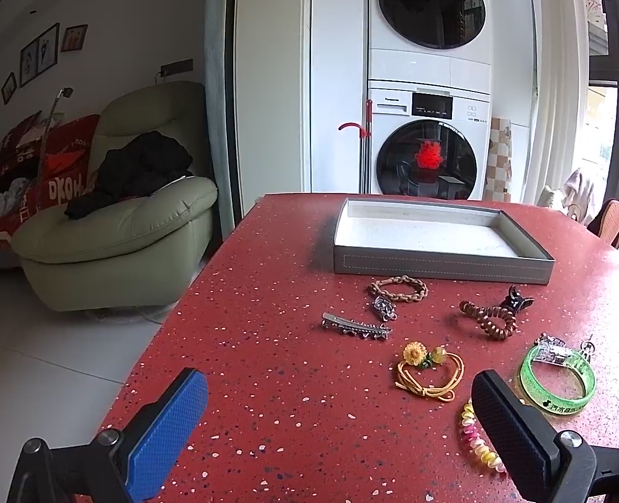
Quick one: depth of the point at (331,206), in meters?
0.625 m.
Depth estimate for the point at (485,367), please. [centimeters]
22.0 cm.
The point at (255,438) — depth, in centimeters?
18.2 cm.
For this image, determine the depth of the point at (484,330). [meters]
0.263 m.
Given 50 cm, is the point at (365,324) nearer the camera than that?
Yes.
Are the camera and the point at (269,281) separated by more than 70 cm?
No.
